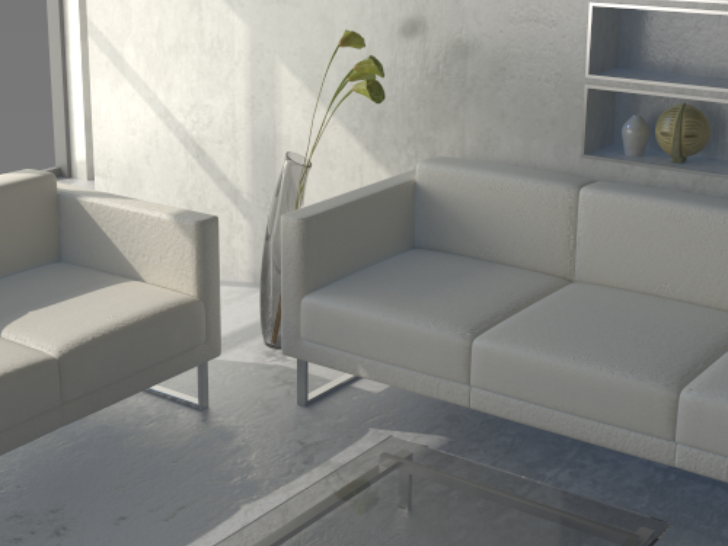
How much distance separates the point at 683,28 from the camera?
4.03 metres

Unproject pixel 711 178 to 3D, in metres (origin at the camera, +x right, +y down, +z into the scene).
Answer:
(1.02, -0.28, 3.88)

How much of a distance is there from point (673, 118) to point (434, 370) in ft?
3.66

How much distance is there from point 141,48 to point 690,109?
2.20 metres

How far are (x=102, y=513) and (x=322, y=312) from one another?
88 centimetres

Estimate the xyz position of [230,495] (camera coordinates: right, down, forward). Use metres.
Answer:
(-0.35, 0.58, 3.38)

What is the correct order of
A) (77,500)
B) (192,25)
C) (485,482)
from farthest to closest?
1. (192,25)
2. (77,500)
3. (485,482)

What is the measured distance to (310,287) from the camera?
12.5 ft

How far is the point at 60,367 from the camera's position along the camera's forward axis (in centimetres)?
332

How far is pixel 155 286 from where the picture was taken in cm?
382

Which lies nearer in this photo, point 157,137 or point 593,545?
point 593,545

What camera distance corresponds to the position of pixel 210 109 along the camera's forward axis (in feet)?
16.2

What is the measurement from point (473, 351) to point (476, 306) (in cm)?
22

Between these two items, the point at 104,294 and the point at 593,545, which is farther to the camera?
the point at 104,294

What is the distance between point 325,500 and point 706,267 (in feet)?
4.52

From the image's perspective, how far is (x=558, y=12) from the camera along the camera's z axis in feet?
13.2

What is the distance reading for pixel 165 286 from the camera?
383 cm

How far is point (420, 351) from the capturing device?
11.8 feet

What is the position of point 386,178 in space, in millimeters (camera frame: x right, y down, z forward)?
(78, -333, 4538)

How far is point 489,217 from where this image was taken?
406cm

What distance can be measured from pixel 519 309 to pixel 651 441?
1.97 feet

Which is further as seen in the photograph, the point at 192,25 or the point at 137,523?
the point at 192,25

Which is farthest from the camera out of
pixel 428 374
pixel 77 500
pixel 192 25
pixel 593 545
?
pixel 192 25
